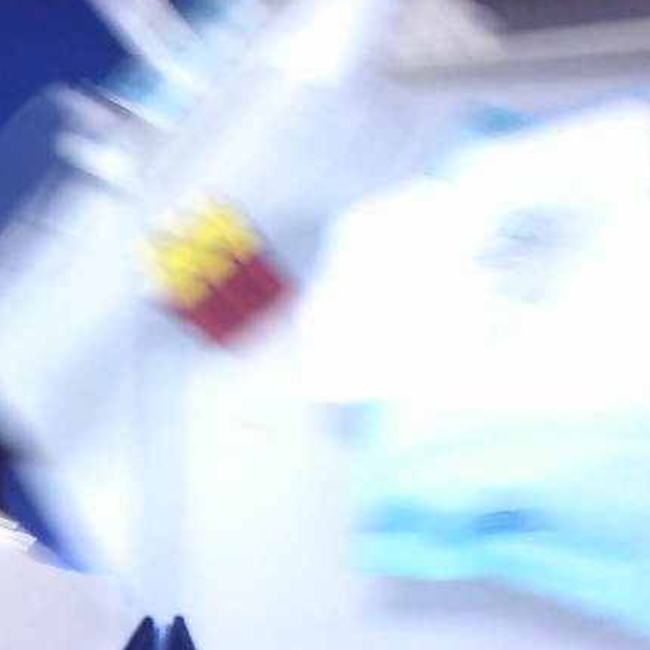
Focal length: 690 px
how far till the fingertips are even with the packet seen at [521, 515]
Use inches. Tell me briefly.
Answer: Roughly 3.9 inches ahead of the tips.
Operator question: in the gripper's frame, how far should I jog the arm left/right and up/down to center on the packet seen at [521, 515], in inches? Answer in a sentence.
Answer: You'd move 4.0 inches to the right and 3.1 inches down.
